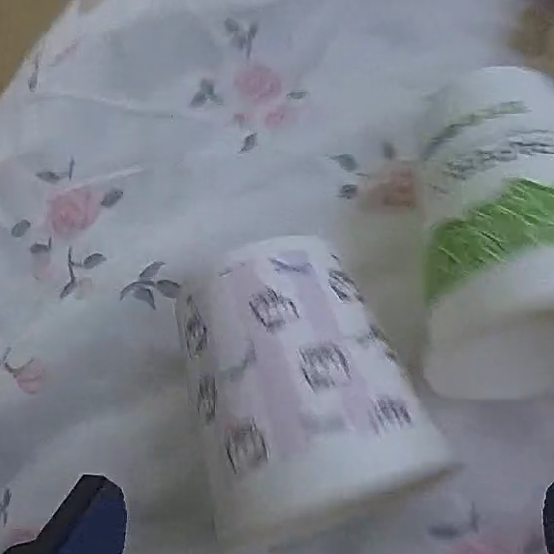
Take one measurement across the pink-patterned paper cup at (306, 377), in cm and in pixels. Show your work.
True size: about 5.2 cm
Edges: (198, 425), (385, 342)
Size in pixels = sqrt((385 - 198)^2 + (425 - 342)^2) = 205 px
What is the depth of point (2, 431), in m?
0.20
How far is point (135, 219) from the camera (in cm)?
22.0
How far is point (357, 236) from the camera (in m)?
0.21
